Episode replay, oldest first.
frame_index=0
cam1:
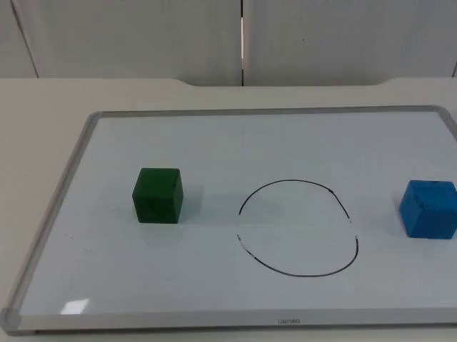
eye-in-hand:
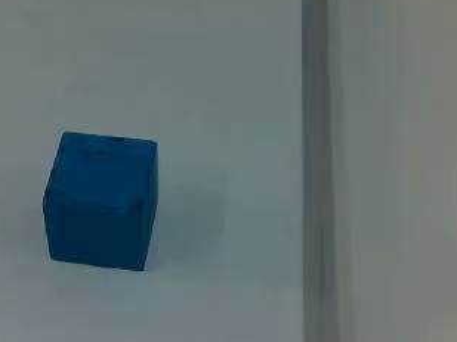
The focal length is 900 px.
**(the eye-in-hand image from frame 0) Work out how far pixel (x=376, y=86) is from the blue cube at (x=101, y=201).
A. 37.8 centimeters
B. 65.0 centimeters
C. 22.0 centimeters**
C. 22.0 centimeters

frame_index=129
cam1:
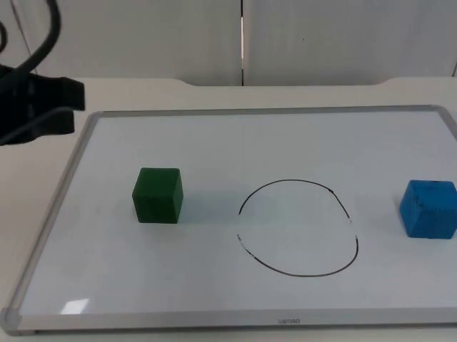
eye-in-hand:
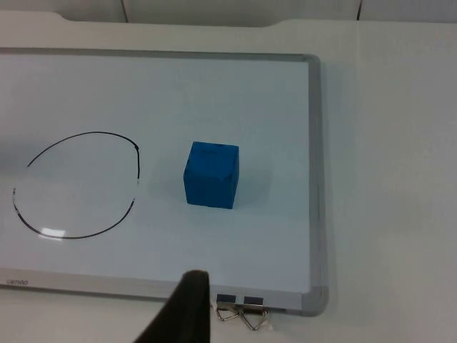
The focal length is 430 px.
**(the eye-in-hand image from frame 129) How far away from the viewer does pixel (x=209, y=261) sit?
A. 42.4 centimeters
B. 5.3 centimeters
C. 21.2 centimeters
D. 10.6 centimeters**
A. 42.4 centimeters

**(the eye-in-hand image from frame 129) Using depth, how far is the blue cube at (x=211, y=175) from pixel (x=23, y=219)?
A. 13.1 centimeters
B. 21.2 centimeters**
B. 21.2 centimeters

